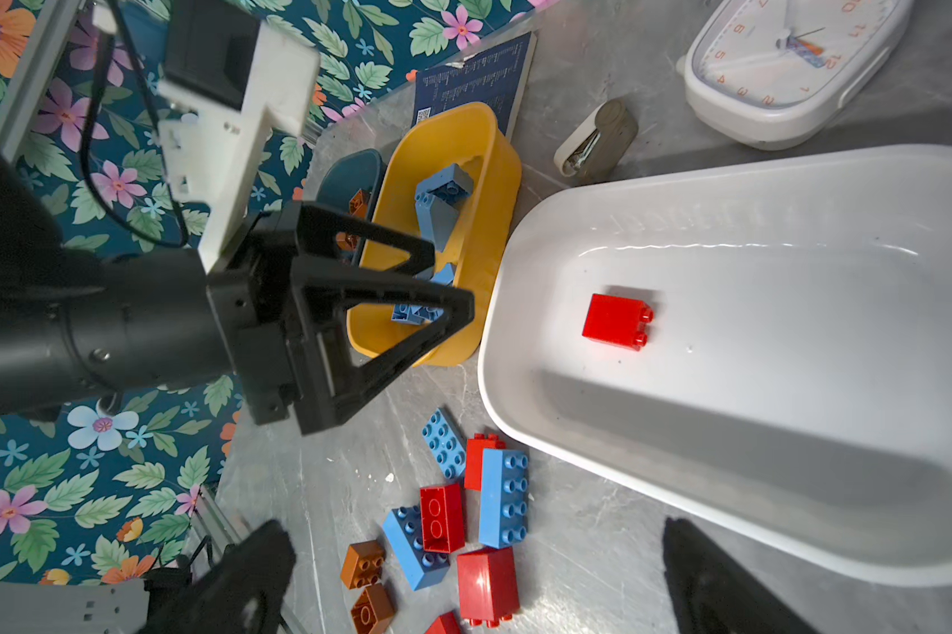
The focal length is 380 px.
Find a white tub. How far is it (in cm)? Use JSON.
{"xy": [794, 412], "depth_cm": 20.6}
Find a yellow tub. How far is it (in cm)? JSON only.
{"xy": [457, 136], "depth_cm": 40.6}
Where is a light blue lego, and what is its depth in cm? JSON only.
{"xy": [424, 566], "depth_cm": 31.6}
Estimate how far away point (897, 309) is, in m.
0.189
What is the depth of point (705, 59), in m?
0.249
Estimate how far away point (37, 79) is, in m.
0.574
